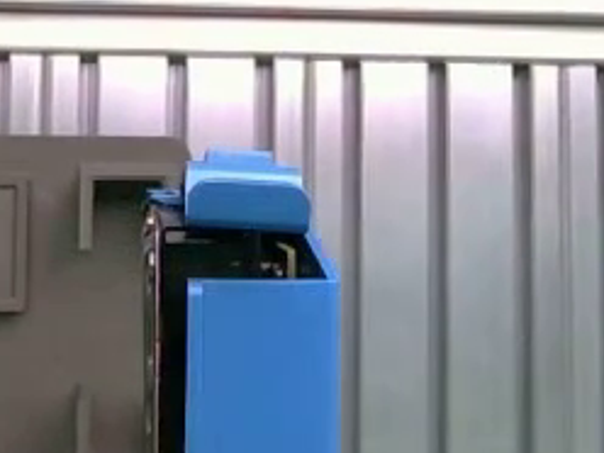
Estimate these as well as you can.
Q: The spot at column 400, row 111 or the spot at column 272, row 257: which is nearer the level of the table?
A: It's the spot at column 400, row 111.
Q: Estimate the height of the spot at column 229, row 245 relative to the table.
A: It's 304 mm up.
